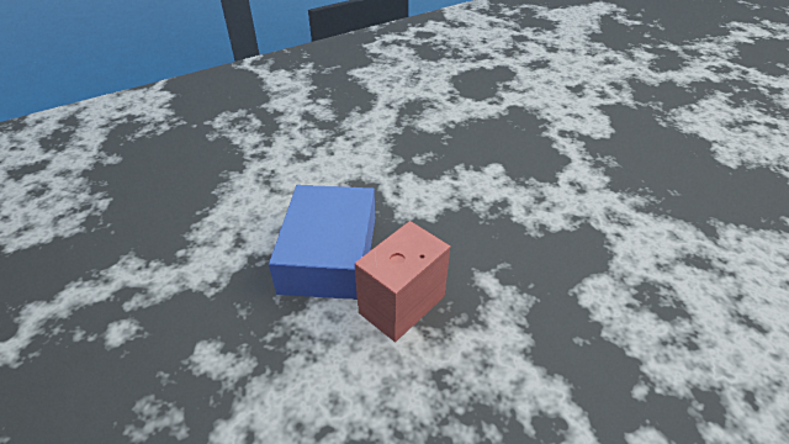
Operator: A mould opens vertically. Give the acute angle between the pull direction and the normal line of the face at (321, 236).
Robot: 0°
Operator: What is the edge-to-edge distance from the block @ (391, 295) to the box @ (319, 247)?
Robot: 0.3 in
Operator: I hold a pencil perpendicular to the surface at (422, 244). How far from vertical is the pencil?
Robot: 0°
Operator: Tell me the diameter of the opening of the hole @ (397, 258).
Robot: 0.5 in
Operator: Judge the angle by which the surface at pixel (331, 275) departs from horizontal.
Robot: 90°
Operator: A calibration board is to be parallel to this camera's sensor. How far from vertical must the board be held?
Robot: 44°
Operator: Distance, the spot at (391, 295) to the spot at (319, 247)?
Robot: 3.7 in
